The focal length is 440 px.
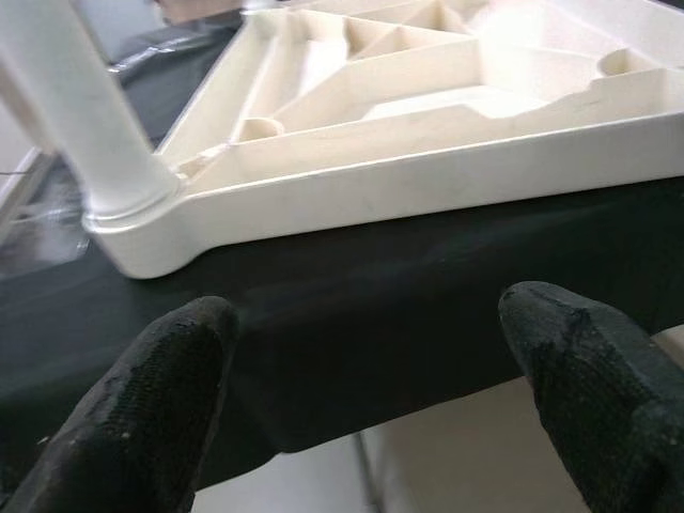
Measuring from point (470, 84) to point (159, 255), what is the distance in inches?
10.70

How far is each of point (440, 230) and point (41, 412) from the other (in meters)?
0.219

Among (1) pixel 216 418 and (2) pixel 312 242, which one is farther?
(2) pixel 312 242

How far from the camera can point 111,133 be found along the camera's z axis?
0.207 m

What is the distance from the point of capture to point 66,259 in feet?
0.970

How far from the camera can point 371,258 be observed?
237 millimetres

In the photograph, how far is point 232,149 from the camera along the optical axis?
273 mm

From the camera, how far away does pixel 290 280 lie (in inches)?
9.27

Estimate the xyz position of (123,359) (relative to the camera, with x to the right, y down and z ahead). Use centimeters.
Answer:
(-3.7, 1.7, 7.3)

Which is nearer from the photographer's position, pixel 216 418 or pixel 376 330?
pixel 216 418

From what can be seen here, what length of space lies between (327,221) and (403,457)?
2.470ft

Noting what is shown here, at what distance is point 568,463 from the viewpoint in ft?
0.244

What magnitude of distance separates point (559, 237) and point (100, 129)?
230 millimetres

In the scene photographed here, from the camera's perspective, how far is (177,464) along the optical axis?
6.9cm

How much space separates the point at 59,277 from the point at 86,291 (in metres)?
0.033

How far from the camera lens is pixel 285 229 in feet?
0.824

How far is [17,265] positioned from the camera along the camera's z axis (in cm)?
30.0

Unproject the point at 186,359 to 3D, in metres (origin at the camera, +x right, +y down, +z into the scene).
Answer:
(-0.028, 0.018, 0.075)

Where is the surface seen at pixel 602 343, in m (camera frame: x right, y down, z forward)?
(0.038, 0.013, 0.067)

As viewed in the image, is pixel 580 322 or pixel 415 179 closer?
pixel 580 322

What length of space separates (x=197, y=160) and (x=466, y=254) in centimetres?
16.8
